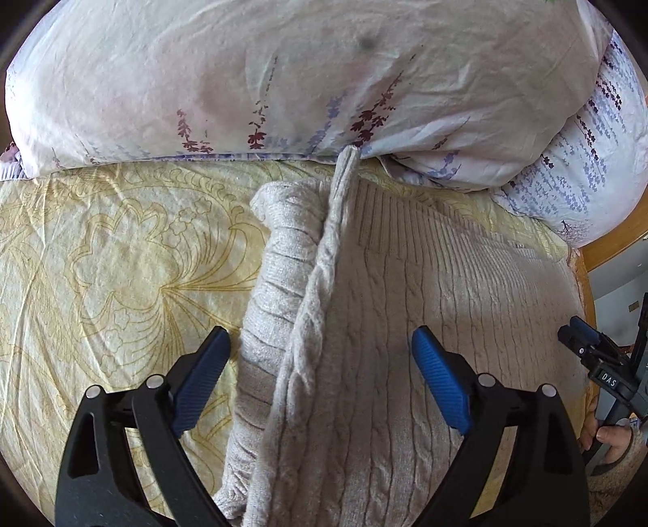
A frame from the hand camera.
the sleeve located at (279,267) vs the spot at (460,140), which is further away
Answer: the spot at (460,140)
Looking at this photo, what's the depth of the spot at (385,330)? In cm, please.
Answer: 11.9 cm
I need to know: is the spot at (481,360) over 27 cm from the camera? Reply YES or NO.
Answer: NO
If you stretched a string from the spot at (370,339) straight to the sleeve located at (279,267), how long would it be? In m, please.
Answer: 0.053 m
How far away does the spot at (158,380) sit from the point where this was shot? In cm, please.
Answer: 6.4 cm
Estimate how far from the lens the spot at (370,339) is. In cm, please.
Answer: 11.1 cm
